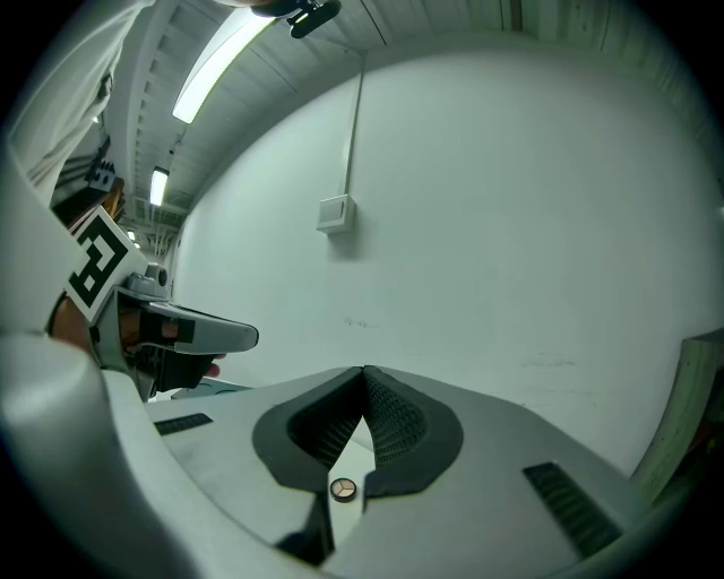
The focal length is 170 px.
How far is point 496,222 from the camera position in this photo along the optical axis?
0.917ft

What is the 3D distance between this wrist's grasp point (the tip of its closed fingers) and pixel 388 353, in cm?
27.2

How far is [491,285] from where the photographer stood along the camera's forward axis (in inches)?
10.93

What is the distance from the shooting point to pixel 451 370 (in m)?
0.293

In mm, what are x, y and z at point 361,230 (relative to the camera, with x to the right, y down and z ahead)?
(-4, -140, 415)

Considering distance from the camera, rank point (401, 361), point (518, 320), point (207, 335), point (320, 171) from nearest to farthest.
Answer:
point (207, 335)
point (518, 320)
point (401, 361)
point (320, 171)

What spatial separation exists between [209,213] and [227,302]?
108.2 cm

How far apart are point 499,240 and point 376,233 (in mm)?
266

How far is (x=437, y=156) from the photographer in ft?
1.117

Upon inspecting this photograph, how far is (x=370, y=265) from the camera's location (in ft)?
1.294

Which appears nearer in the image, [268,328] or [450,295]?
[450,295]

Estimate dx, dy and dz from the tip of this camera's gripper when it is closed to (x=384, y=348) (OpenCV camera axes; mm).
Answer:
(53, 85, 254)

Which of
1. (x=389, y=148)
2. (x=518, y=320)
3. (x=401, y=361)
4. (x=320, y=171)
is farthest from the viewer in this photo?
(x=320, y=171)

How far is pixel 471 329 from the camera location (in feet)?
0.942

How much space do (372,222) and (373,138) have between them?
29.7 cm

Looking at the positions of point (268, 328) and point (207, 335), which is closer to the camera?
point (207, 335)

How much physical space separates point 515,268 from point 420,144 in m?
0.381

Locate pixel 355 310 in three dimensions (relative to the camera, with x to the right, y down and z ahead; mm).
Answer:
(-17, 58, 401)

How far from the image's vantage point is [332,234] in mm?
456

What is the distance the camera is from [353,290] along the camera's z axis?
40.9cm

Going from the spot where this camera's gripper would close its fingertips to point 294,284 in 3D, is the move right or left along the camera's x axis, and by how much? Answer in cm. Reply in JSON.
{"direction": "left", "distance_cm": 20.2}

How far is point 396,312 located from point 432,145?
430 millimetres

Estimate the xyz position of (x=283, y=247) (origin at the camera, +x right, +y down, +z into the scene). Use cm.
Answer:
(-27.4, -13.4, 55.0)

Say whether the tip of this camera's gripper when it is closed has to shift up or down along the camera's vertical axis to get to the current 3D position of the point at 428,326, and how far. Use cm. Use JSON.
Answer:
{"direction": "down", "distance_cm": 2.8}

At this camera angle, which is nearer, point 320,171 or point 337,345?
point 337,345

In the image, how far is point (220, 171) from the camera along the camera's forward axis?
1277 mm

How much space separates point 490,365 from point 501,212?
0.995 ft
